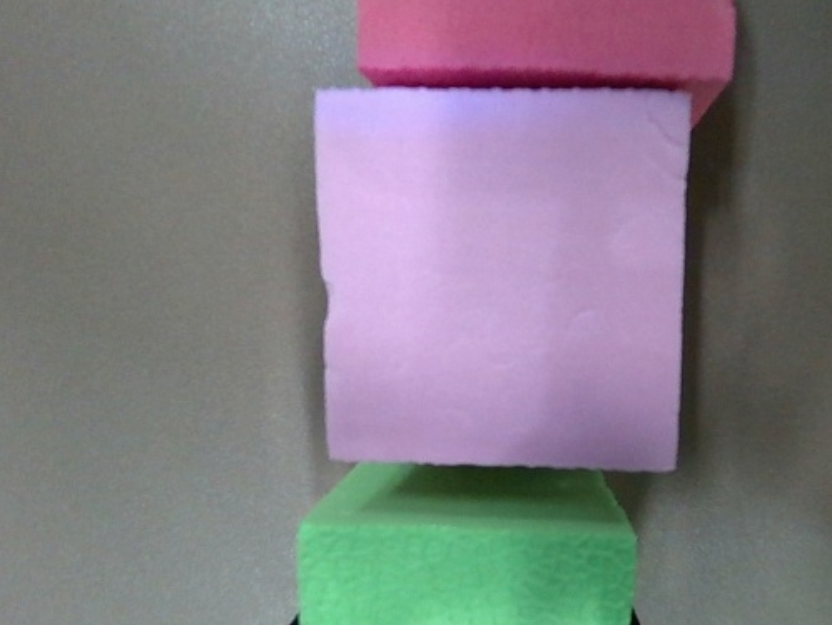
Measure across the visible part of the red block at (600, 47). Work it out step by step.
True size ≈ 5.8 cm
Endpoints: (358, 47), (734, 47)
Size in pixels = 734 − 358 = 376 px
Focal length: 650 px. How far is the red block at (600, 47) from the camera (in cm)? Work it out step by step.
Distance from the camera = focal length × true size ÷ size in pixels = 650 × 5.8 ÷ 376 = 10.0 cm
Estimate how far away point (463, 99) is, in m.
0.103
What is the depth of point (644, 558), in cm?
17.3
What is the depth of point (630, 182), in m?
0.105
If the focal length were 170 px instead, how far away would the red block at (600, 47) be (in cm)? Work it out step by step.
Distance from the camera = focal length × true size ÷ size in pixels = 170 × 5.8 ÷ 376 = 2.6 cm
